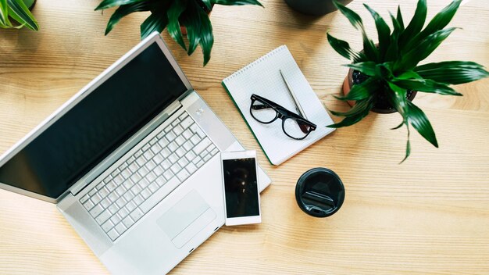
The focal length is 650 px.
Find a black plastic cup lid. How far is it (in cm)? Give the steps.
Location: (319, 192)
Endpoints: (302, 174), (337, 210)
Apparent size = sqrt((337 - 302)**2 + (210 - 174)**2) = 50 px
Actual size ~ 9.8 cm
Distance = focal length * actual size / apparent size = 650 * 9.8 / 50 = 127.4 cm
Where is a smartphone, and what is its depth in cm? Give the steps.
Location: (240, 187)
Endpoints: (237, 151), (244, 223)
Apparent size = sqrt((244 - 237)**2 + (223 - 151)**2) = 72 px
Actual size ~ 14.2 cm
Distance = focal length * actual size / apparent size = 650 * 14.2 / 72 = 128.2 cm
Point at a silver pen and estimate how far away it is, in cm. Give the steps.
Location: (294, 97)
Endpoints: (279, 69), (306, 119)
Apparent size = sqrt((306 - 279)**2 + (119 - 69)**2) = 57 px
Actual size ~ 11.3 cm
Distance = focal length * actual size / apparent size = 650 * 11.3 / 57 = 128.9 cm
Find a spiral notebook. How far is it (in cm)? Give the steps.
Location: (278, 94)
Endpoints: (255, 61), (301, 150)
Apparent size = sqrt((301 - 255)**2 + (150 - 61)**2) = 100 px
Actual size ~ 20.3 cm
Distance = focal length * actual size / apparent size = 650 * 20.3 / 100 = 131.9 cm
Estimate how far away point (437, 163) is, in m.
1.31
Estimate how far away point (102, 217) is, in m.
1.27
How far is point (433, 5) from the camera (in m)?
1.35
